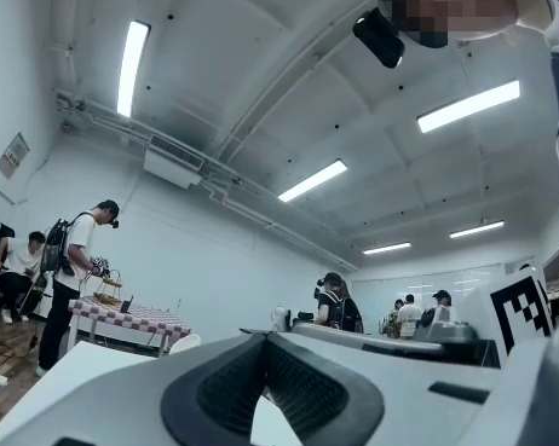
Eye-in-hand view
Q: I wonder if point (398, 161) is further away from the camera than point (326, 252).
[1] No
[2] Yes
A: [1] No
Q: I wonder if point (119, 229) is further away from the camera than point (264, 264).
[1] Yes
[2] No
A: [2] No
Q: I wonder if point (398, 209) is further away from the camera than point (196, 154).
[1] Yes
[2] No
A: [1] Yes
Q: What's the camera's distance to point (124, 190)?
[1] 2.6 metres
[2] 1.3 metres
A: [1] 2.6 metres
Q: Can you measure point (326, 252) to point (124, 190)?
[1] 3.0 metres
[2] 4.7 metres
A: [2] 4.7 metres
